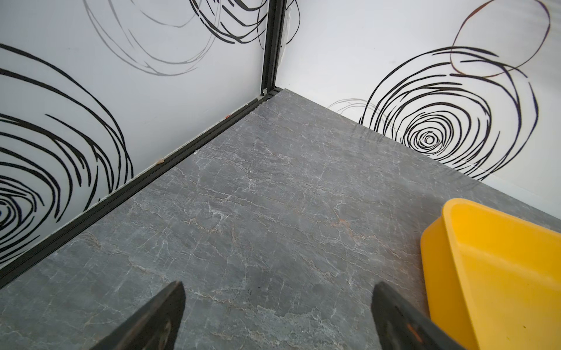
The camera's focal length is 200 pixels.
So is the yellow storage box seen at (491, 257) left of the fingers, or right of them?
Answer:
Hmm, right.
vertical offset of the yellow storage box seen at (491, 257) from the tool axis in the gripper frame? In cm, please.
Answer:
It's 14.3cm down.
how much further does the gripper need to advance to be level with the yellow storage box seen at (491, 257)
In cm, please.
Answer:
It's 14.7cm.
